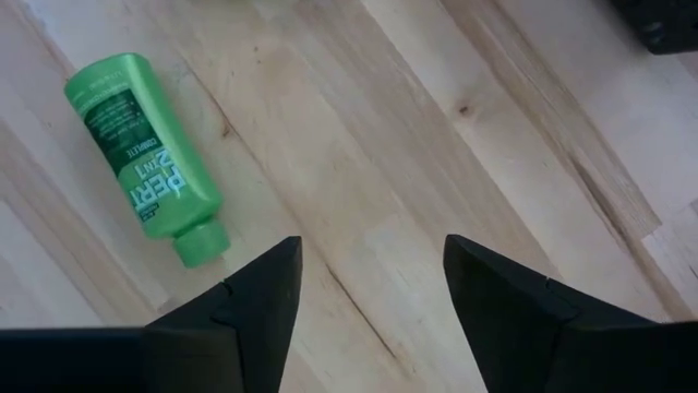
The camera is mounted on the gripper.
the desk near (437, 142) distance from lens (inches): 7.1
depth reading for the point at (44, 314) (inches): 7.1
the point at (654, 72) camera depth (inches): 7.1
